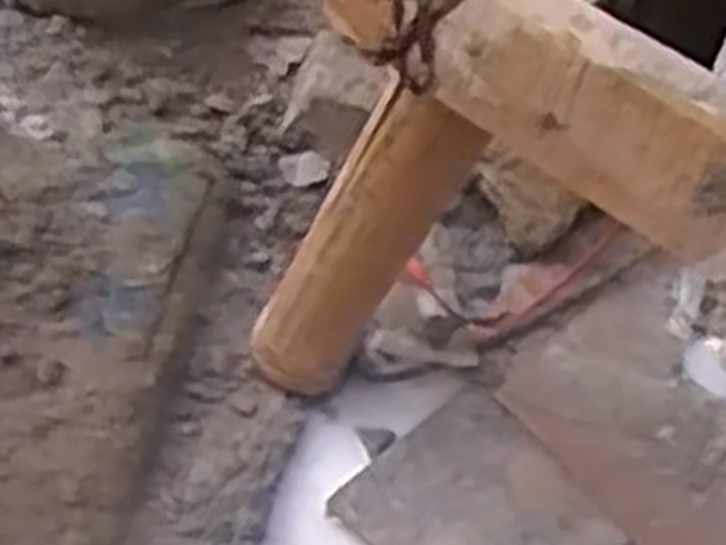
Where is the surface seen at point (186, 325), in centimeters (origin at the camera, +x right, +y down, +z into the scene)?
(-10.1, 3.0, 76.6)

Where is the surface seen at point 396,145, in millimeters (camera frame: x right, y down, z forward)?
(16, -59, 623)

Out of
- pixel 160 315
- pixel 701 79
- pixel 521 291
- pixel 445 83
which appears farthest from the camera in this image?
pixel 521 291

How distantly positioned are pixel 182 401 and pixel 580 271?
0.260 meters

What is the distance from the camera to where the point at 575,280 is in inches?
32.56

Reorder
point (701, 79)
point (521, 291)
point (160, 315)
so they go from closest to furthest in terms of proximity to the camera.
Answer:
point (701, 79) < point (160, 315) < point (521, 291)

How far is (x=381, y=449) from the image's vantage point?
75.3cm

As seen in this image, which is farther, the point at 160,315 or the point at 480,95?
the point at 160,315

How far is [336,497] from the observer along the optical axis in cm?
73.0

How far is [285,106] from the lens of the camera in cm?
86.1

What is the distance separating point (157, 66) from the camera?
849 millimetres

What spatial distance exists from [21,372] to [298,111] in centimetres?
25.1

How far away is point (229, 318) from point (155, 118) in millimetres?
141

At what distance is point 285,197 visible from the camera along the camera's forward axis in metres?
0.829

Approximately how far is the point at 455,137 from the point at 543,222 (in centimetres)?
21.2

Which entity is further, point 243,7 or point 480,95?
point 243,7

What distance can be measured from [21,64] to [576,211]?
353 millimetres

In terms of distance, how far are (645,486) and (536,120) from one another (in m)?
0.307

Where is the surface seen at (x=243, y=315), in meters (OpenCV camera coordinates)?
(-0.070, 0.025, 0.785)

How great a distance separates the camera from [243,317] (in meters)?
0.785

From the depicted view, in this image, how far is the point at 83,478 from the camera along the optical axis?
0.681 meters

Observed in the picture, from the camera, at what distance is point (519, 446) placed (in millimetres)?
763

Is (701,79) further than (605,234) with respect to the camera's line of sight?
No
